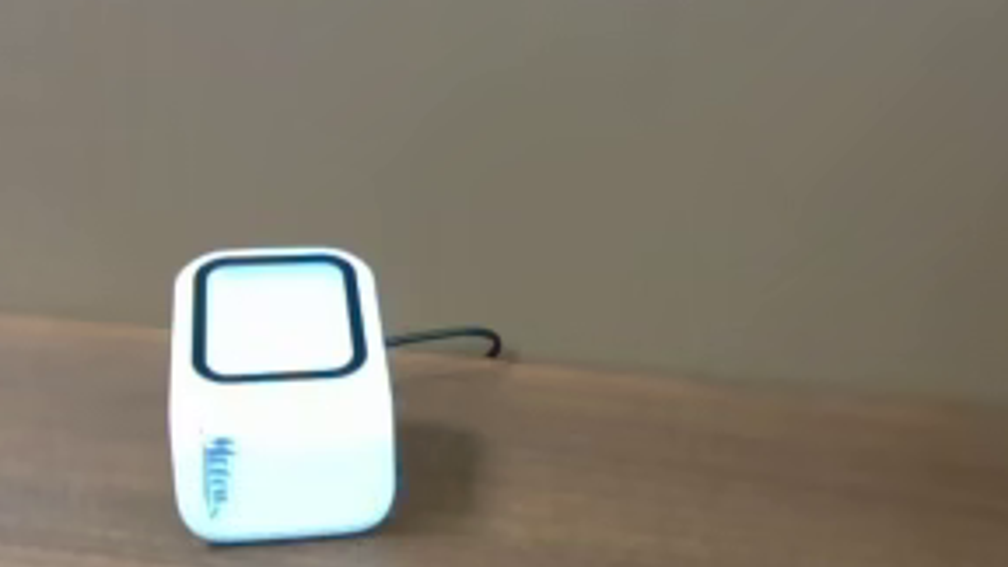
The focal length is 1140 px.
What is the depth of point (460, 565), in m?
0.461
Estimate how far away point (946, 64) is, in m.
0.542
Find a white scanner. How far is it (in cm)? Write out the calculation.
Position in the image: (285, 414)
Edge pixels: (168, 400), (388, 387)
Size in the image = √((388 - 168)² + (400 - 387)²) = 220 px
True size ≈ 8.8 cm
Depth = focal length · true size / size in the image = 1140 · 8.8 / 220 = 45.6 cm
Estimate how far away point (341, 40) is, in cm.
58.6
